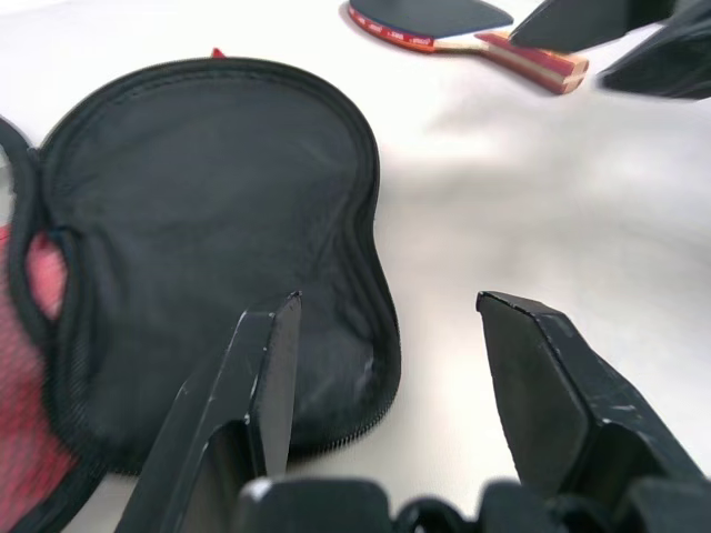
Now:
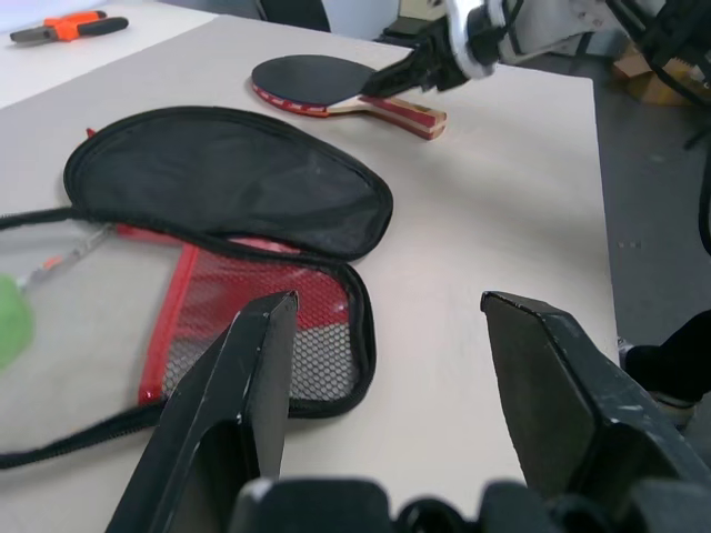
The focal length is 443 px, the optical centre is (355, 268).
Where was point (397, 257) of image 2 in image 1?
[504, 231]
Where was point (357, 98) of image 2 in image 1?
[473, 34]
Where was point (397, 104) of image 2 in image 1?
[524, 46]
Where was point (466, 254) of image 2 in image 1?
[601, 245]
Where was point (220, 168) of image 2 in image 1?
[293, 88]
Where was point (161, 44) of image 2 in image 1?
out of view
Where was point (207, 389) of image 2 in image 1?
on the gripper
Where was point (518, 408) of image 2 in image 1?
on the gripper
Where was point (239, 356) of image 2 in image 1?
on the gripper
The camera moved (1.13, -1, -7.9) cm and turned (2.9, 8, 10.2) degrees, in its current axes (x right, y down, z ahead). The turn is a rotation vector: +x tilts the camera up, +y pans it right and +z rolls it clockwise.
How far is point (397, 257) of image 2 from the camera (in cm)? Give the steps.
Match in image 1: (504, 231)
Lens distortion: small
Without the rotation = (504, 231) rotated by (-2.9, -8, -10.2) degrees = (431, 235)
Disparity in x = 431 − 397 = 34 px
Pixels from centre = 431 − 355 = 76 px
Depth = (focal length × move right − pixels from centre × move ahead) / disparity = (443 × 1.13 − 76 × (-7.9)) / 34 = (500.59 − (-600.4)) / 34 = 1100.99 / 34 = 32.4 cm
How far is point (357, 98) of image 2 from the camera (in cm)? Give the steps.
Match in image 1: (473, 34)
Lens distortion: small
Without the rotation = (473, 34) rotated by (-2.9, -8, -10.2) degrees = (368, 55)
Disparity in y = 55 − 98 = -43 px
Pixels from centre = 55 − 268 = -213 px
Depth = (focal length × move down − pixels from centre × move ahead) / disparity = (443 × (-1) − (-213) × (-7.9)) / (-43) = (-443 − 1682.7) / (-43) = -2125.7 / (-43) = 49.4 cm
